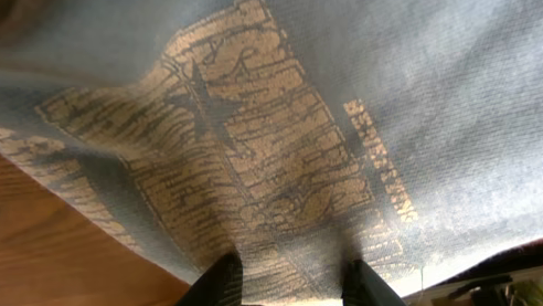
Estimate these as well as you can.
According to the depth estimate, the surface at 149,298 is 26.6cm from the camera.
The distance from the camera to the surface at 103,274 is 21.2cm.
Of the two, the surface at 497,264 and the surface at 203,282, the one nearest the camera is the surface at 203,282.
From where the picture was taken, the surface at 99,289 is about 23.3cm away.
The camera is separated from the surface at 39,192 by 13.2cm.
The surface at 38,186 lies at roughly 12.9cm from the camera.
